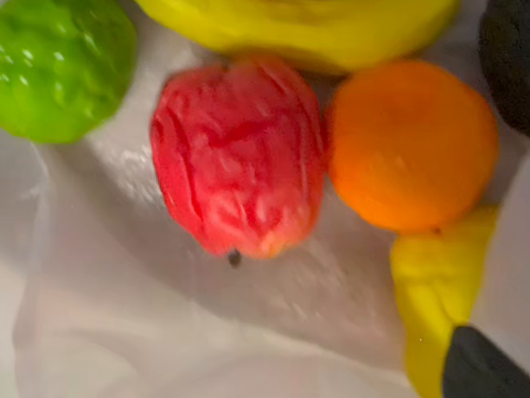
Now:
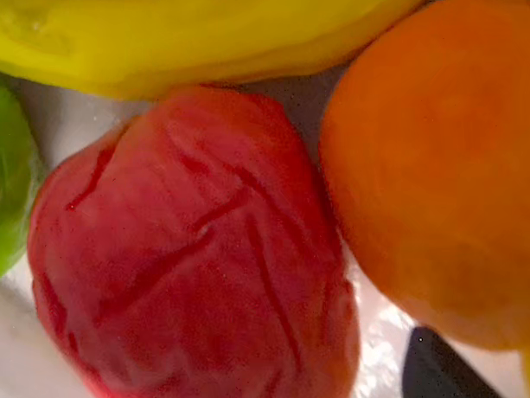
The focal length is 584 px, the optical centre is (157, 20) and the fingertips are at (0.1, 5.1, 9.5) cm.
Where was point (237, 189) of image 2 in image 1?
[295, 106]
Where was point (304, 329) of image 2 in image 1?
[306, 185]
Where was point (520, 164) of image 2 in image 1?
[427, 137]
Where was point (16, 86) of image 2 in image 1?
[140, 25]
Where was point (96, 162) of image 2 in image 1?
[219, 70]
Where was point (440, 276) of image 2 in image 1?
[376, 179]
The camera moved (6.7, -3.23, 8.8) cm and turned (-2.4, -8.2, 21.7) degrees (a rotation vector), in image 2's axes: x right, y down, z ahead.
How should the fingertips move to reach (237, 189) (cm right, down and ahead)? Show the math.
Same point in image 1: (295, 106)
Lens distortion: small
Without the rotation = (295, 106) rotated by (2.4, 8.2, -21.7) degrees = (403, 10)
Shift in y = 10 - 189 = -179 px
Pixels from centre = 10 - 20 = -10 px
Depth = (focal length · move down - pixels from centre · move ahead) / shift = (584 · (-3.23) - (-10) · 8.8) / (-179) = (-1886.32 - (-88)) / (-179) = -1798.32 / (-179) = 10.0 cm
Right of the camera ≈ 1.4 cm
Down from the camera ≈ 2.7 cm
From the fingertips = (right, down, depth) - fingertips = (1.4, 2.7, 10.0) - (0.1, 5.1, 9.5) = (1.3, -2.4, 0.5) cm
Would closing now pinch that exact spot? no
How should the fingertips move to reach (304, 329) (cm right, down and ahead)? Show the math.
Same point in image 1: (306, 185)
Lens distortion: small
Without the rotation = (306, 185) rotated by (2.4, 8.2, -21.7) degrees = (445, 82)
Shift in y = 82 - 329 = -247 px
Pixels from centre = 82 - 20 = 62 px
Depth = (focal length · move down - pixels from centre · move ahead) / shift = (584 · (-3.23) - 62 · 8.8) / (-247) = (-1886.32 - 545.6) / (-247) = -2431.92 / (-247) = 9.8 cm
Right of the camera ≈ 2.5 cm
Down from the camera ≈ 4.9 cm
From the fingertips = (right, down, depth) - fingertips = (2.5, 4.9, 9.8) - (0.1, 5.1, 9.5) = (2.4, -0.2, 0.3) cm
Would closing now pinch that exact spot? maybe
